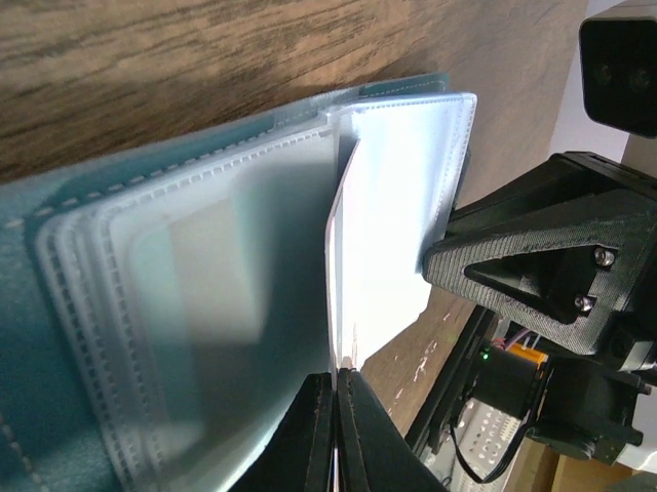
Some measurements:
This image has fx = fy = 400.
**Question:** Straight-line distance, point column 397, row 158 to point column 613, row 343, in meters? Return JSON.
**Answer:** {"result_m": 0.119}

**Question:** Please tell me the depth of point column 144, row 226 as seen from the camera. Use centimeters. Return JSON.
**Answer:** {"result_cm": 5.8}

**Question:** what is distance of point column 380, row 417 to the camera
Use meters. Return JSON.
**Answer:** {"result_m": 0.069}

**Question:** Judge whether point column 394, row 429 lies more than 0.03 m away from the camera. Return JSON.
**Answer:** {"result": true}

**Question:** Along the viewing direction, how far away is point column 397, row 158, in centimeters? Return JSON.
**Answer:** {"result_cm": 11.7}

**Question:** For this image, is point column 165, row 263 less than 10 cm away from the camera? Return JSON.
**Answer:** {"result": true}

